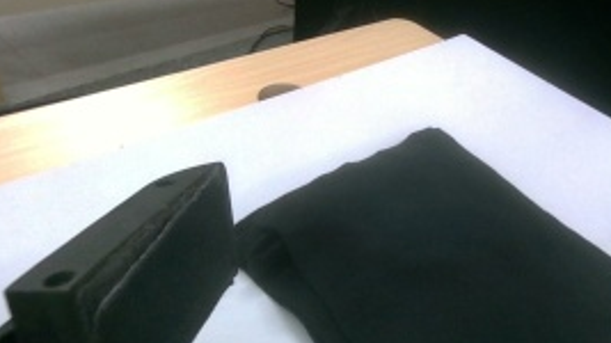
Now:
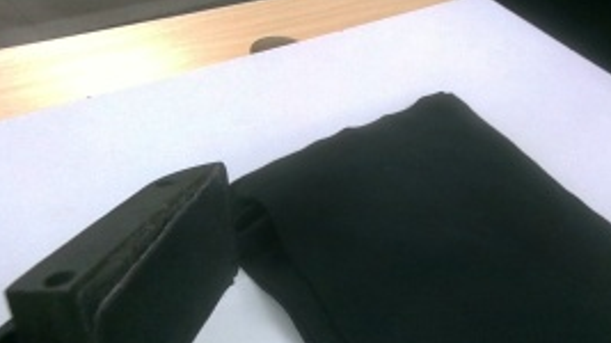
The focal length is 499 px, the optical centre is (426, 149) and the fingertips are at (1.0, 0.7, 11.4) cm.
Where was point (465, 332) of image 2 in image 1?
[454, 334]
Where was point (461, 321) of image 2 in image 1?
[450, 325]
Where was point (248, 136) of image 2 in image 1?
[259, 175]
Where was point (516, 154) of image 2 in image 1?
[497, 180]
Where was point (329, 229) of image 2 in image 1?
[334, 250]
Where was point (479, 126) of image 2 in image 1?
[464, 157]
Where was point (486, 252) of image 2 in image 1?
[471, 266]
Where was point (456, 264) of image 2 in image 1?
[445, 276]
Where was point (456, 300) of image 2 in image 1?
[446, 308]
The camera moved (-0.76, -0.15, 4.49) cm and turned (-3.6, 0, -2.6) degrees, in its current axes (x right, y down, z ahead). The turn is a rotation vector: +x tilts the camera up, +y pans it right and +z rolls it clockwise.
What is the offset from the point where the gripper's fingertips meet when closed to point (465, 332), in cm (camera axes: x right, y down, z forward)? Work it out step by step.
Same point in image 1: (454, 334)
Lens distortion: small
Without the rotation = (454, 334) rotated by (3.6, 0, 2.6) degrees = (446, 300)
Shift in y = 300 - 332 = -32 px
Pixels from centre = 300 - 149 = 151 px
Depth = (focal length * move down - pixels from centre * move ahead) / shift = (499 * (-0.15) - 151 * 4.49) / (-32) = (-74.85 - 677.99) / (-32) = -752.84 / (-32) = 23.5 cm
Right of the camera = (x - centre x) * depth / focal length = (465 - 426) * 23.5 / 499 = 1.8 cm
Down from the camera = (y - centre y) * depth / focal length = (332 - 149) * 23.5 / 499 = 8.6 cm
From the fingertips = (right, down, depth) - fingertips = (1.8, 8.6, 23.5) - (1.0, 0.7, 11.4) = (0.8, 7.9, 12.1) cm
Between the fingers? no
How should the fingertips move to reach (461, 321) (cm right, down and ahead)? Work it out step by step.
Same point in image 1: (450, 325)
Lens distortion: small
Without the rotation = (450, 325) rotated by (3.6, 0, 2.6) degrees = (442, 291)
Shift in y = 291 - 321 = -30 px
Pixels from centre = 291 - 149 = 142 px
Depth = (focal length * move down - pixels from centre * move ahead) / shift = (499 * (-0.15) - 142 * 4.49) / (-30) = (-74.85 - 637.58) / (-30) = -712.43 / (-30) = 23.7 cm
Right of the camera = (x - centre x) * depth / focal length = (461 - 426) * 23.7 / 499 = 1.7 cm
Down from the camera = (y - centre y) * depth / focal length = (321 - 149) * 23.7 / 499 = 8.2 cm
From the fingertips = (right, down, depth) - fingertips = (1.7, 8.2, 23.7) - (1.0, 0.7, 11.4) = (0.7, 7.5, 12.3) cm
Between the fingers? no
